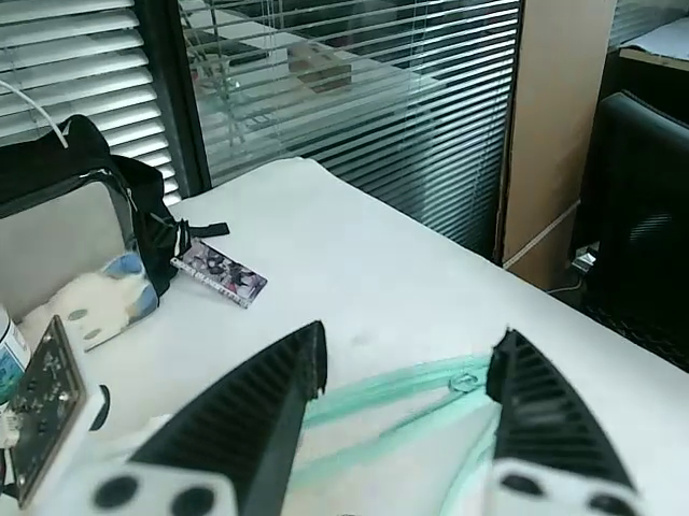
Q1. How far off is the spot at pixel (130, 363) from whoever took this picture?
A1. Approximately 47.0 cm.

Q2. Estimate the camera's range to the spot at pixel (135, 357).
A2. Approximately 47.6 cm.

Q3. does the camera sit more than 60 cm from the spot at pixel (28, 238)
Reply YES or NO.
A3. NO.

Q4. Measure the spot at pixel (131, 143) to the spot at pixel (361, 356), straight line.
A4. Approximately 41.6 cm.

